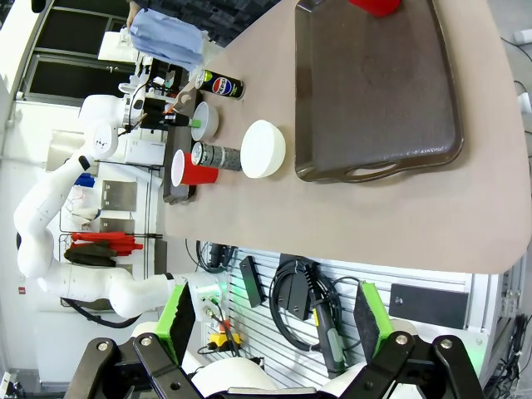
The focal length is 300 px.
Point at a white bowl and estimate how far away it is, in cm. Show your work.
Pixel: (263, 151)
Endpoints: (257, 177), (268, 122)
Apparent size = √((268 - 257)² + (177 - 122)²) = 56 px
True size ≈ 10.3 cm
Depth = focal length × true size / apparent size = 300 × 10.3 / 56 = 55.2 cm
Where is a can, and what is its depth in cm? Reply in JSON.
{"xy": [209, 81], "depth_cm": 65.0}
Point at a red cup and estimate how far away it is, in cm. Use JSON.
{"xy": [189, 174], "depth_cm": 75.1}
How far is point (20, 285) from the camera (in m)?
2.73
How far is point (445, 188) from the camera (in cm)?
32.1
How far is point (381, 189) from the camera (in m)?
0.40
